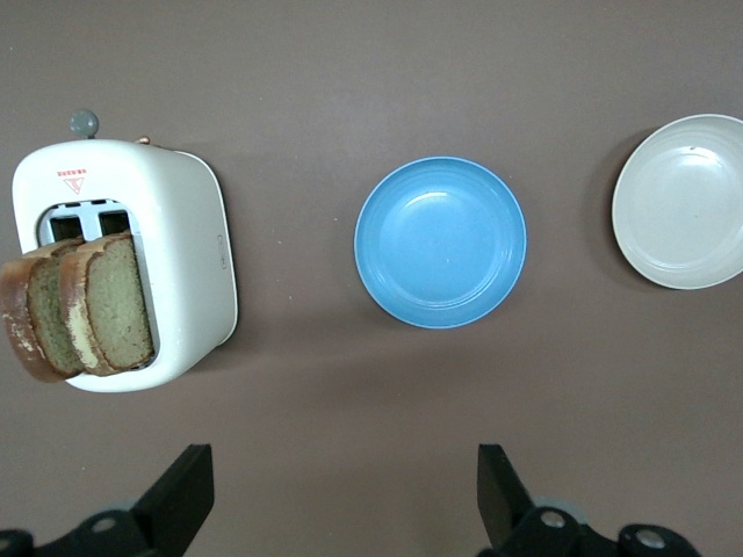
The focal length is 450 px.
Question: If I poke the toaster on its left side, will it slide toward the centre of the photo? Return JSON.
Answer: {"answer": "yes"}

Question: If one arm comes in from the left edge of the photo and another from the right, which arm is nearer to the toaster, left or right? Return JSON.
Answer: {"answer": "left"}

